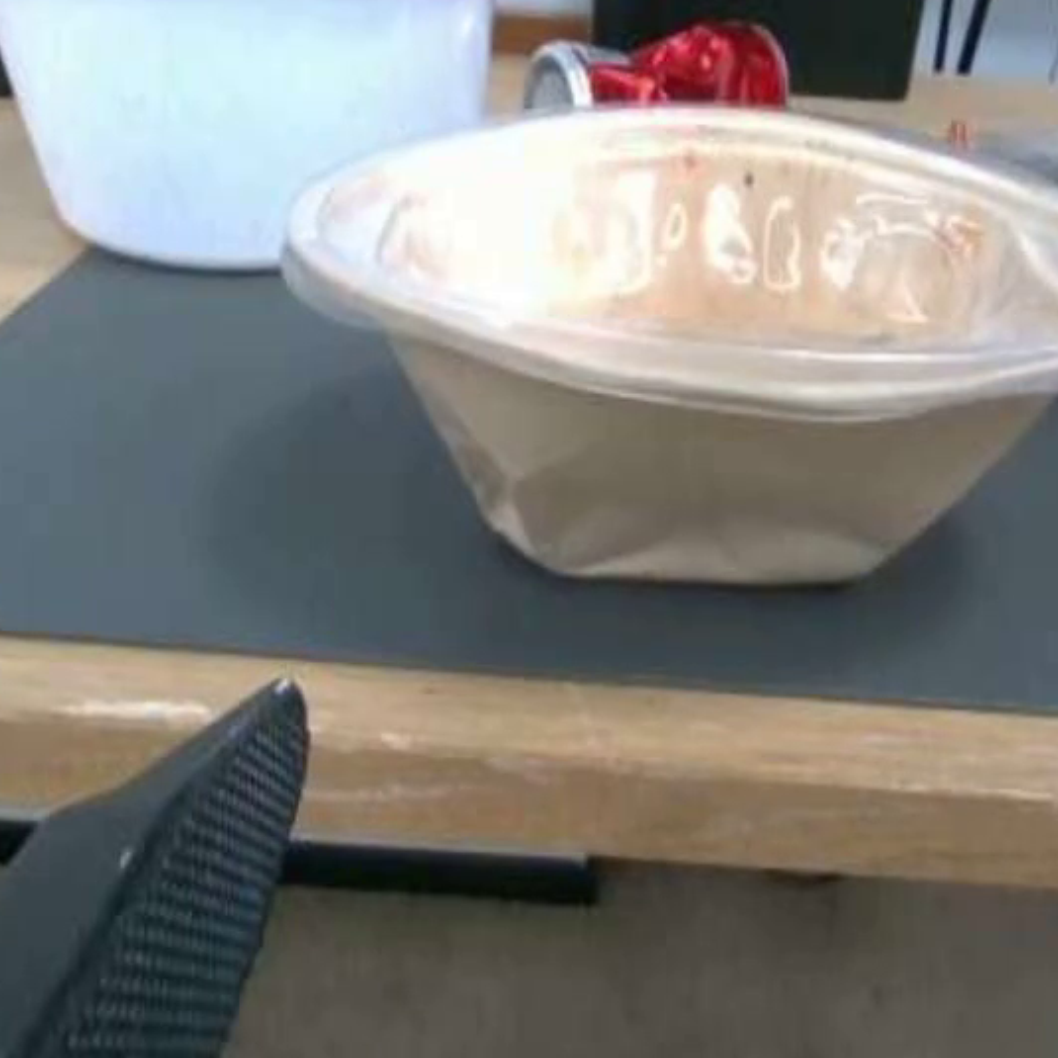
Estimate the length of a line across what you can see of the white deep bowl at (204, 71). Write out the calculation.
Actual size ≈ 18.8 cm
Opposite edges: (4, 71), (487, 71)
Apparent size = 487 - 4 = 483 px
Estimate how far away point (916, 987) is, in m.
1.12
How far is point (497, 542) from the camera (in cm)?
26.8
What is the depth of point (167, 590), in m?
0.25
